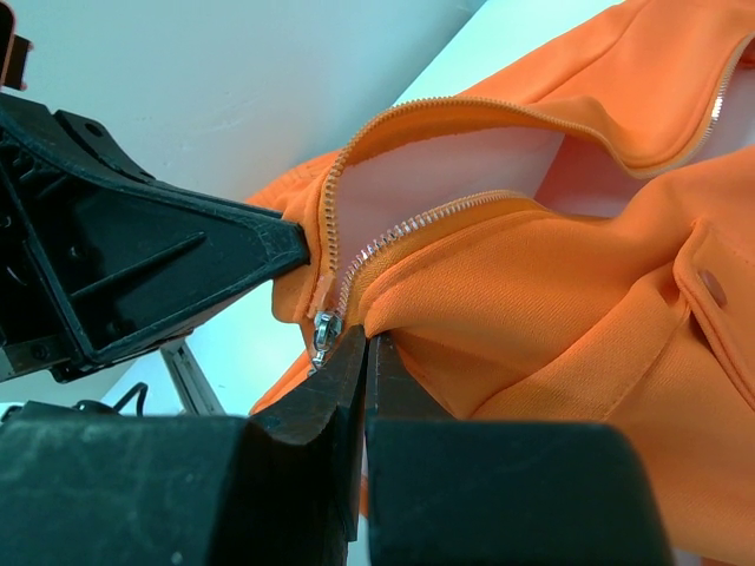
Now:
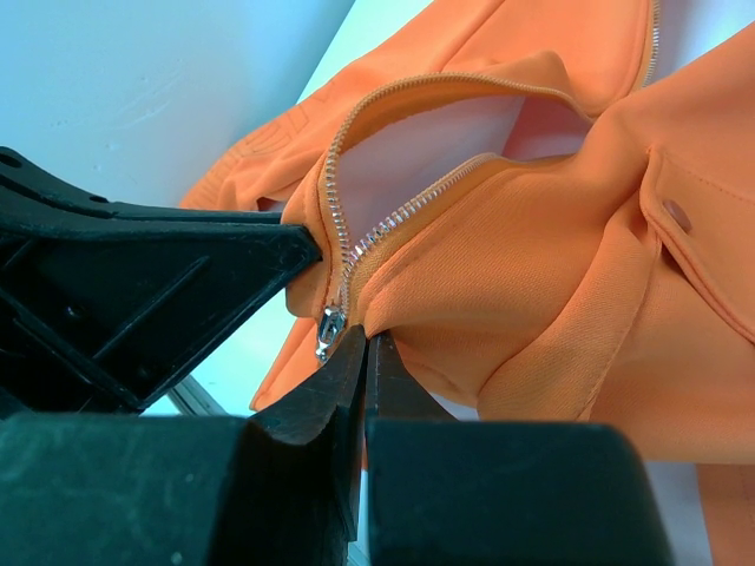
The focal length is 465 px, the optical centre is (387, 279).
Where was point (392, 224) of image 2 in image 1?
[414, 228]
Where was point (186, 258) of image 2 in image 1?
moved
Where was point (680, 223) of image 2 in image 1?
[713, 294]
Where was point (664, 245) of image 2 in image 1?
[693, 313]
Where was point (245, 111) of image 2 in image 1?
[313, 139]
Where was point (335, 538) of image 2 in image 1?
on the gripper
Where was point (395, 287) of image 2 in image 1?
[404, 288]
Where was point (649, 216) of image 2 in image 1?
[680, 281]
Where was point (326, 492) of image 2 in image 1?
on the gripper
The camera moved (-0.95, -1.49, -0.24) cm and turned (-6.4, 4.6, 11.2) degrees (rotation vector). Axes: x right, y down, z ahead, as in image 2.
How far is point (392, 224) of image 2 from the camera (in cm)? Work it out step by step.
Match in image 1: (414, 228)
Lens distortion: small
Corrected for the turn = (414, 228) rotated by (6.4, -4.6, -11.2) degrees = (361, 174)
Parallax in y = 174 - 224 = -50 px
Pixels from centre = 174 - 279 = -105 px
Depth = (focal length * move down - pixels from centre * move ahead) / parallax = (465 * (-1.49) - (-105) * (-0.24)) / (-50) = (-692.85 - 25.2) / (-50) = -718.05 / (-50) = 14.4 cm
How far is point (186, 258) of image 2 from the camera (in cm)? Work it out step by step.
Match in image 1: it moved, so can't triangulate
Estimated depth ~ 15.6 cm
